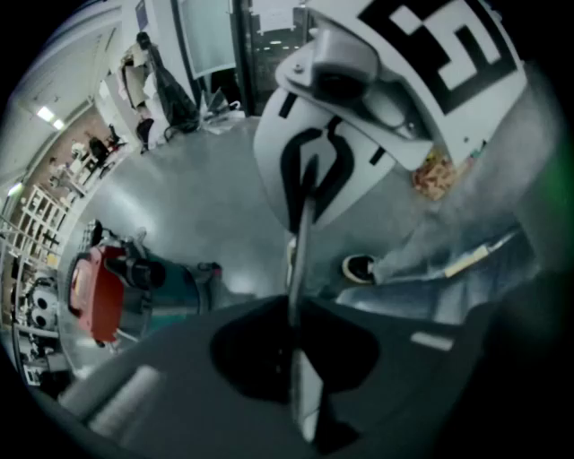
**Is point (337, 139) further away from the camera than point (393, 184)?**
Nope

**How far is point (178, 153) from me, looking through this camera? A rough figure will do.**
1023mm

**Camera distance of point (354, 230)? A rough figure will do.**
661mm

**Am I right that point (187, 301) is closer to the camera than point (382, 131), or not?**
Nope

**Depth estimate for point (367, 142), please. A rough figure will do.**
71mm

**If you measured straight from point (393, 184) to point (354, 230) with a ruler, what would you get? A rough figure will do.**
610mm

